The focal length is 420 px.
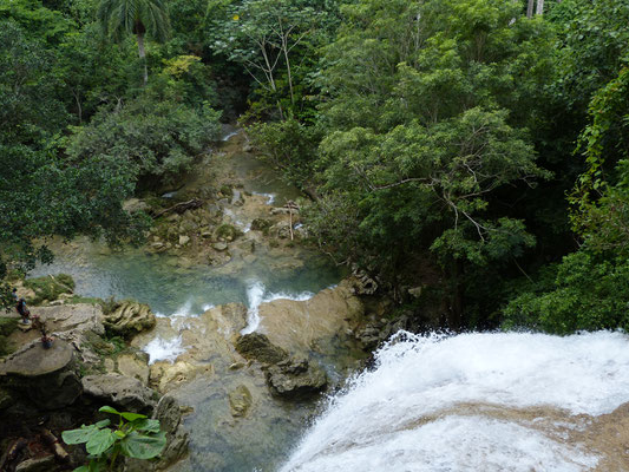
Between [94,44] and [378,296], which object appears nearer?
[378,296]

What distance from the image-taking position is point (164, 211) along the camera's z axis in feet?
64.4

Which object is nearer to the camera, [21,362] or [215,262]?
[21,362]

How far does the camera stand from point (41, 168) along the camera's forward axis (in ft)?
30.9

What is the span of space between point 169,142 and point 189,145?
3.22ft

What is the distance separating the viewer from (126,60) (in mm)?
24632

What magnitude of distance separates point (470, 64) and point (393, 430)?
9.25m

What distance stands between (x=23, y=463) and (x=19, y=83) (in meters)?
15.8

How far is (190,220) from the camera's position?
772 inches

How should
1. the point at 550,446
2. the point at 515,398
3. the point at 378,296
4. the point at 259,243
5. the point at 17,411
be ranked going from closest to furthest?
the point at 550,446 → the point at 515,398 → the point at 17,411 → the point at 378,296 → the point at 259,243

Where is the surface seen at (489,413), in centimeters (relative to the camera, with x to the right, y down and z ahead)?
(211, 215, 517)

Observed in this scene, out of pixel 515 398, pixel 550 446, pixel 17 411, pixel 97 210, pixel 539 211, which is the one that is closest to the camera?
pixel 550 446

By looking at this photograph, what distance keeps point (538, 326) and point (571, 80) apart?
5601mm

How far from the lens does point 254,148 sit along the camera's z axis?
2623cm

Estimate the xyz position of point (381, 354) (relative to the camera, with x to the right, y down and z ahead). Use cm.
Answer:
(174, 308, 1107)

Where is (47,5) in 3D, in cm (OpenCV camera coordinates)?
(-1716, -1484, 2686)

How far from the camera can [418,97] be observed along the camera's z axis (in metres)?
10.9

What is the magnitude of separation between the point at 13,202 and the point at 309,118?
1855 cm

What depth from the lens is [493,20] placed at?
11154 millimetres

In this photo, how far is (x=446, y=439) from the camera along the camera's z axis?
4732mm

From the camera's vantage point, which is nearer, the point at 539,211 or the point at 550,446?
the point at 550,446

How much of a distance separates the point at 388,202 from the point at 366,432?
6520 mm

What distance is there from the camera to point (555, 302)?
27.6 feet
